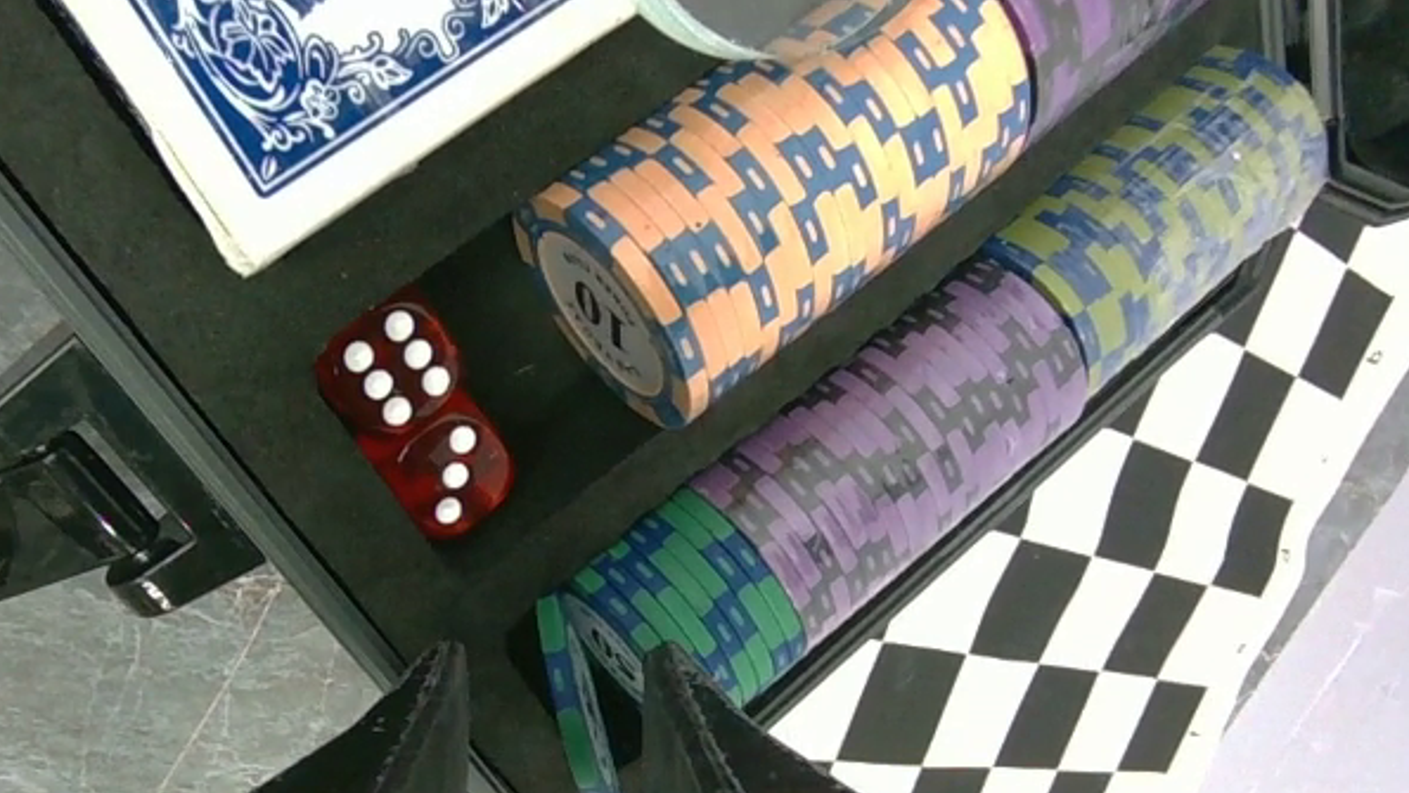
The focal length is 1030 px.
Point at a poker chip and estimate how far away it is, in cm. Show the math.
Location: (721, 226)
Opposite edges: (711, 71), (867, 280)
Size in pixels = √((867 - 711)² + (280 - 71)²) = 261 px
Actual size ≈ 3.6 cm
Distance = focal length · actual size / size in pixels = 1030 · 3.6 / 261 = 14.2 cm
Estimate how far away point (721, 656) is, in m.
0.156
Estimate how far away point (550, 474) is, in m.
0.158
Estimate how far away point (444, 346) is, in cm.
14.0
